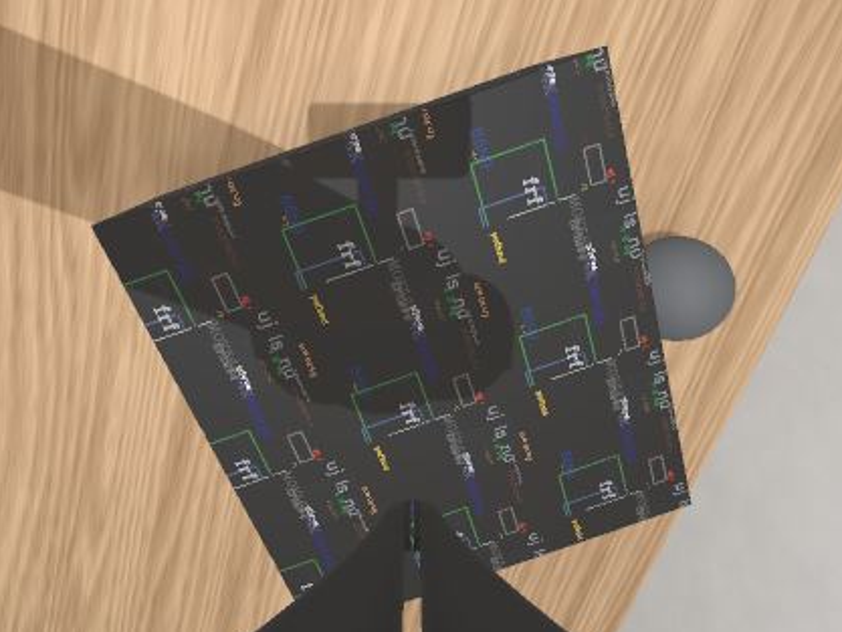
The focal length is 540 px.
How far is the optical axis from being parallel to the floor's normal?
approximately 22°
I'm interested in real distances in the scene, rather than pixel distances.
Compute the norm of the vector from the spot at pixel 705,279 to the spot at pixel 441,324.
approximately 16.3 cm
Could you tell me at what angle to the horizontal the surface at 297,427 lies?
approximately 0°
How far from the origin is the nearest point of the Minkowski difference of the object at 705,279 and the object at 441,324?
approximately 1.1 cm
